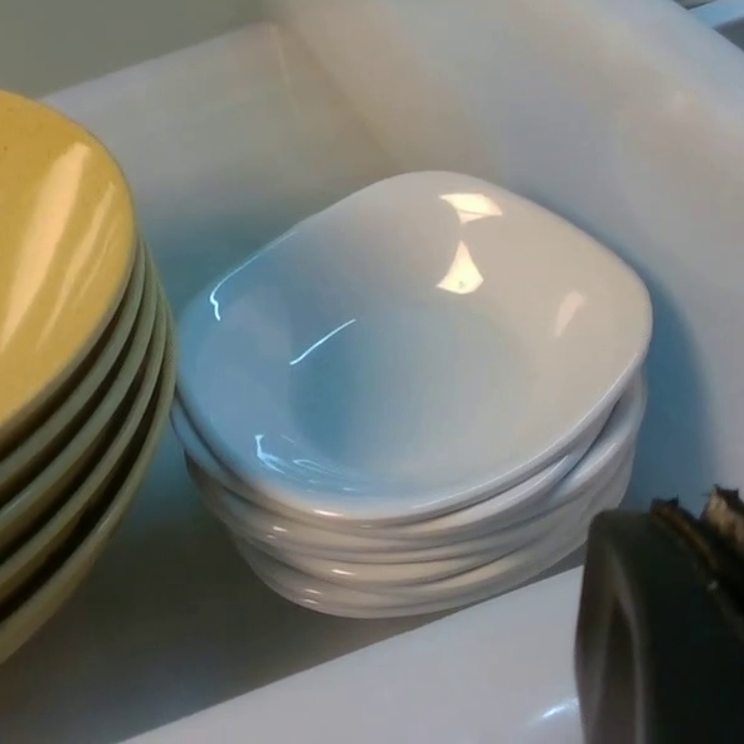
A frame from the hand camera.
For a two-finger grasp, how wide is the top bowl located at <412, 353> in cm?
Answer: 12.5 cm
